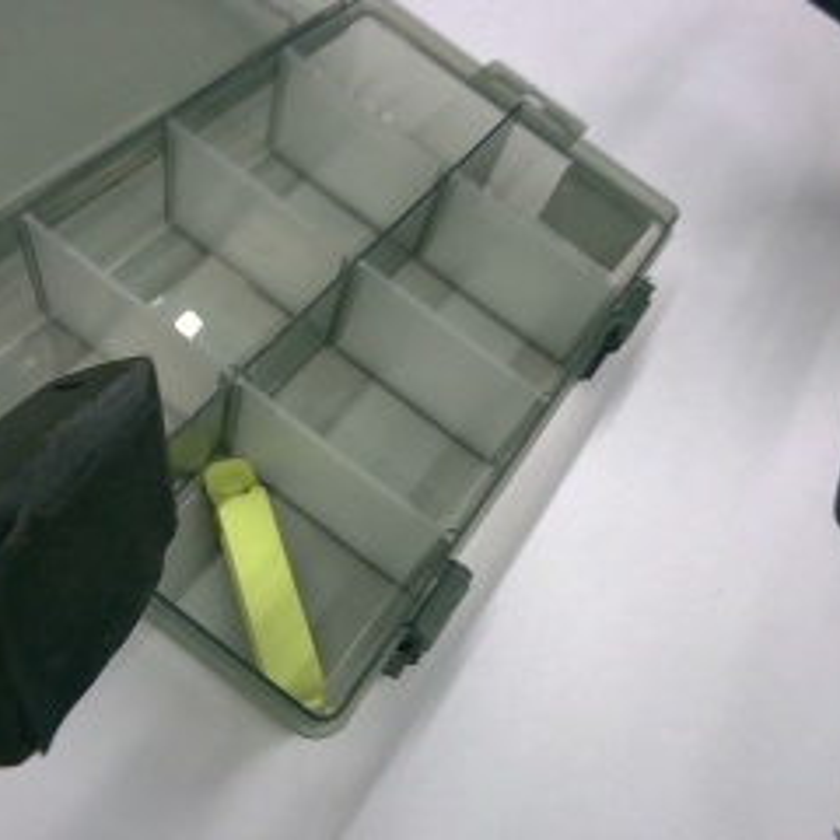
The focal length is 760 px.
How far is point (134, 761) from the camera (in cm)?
17.1
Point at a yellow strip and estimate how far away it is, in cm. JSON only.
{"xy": [267, 586], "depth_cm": 18.5}
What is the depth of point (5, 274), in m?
0.21
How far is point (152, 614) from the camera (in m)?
0.15
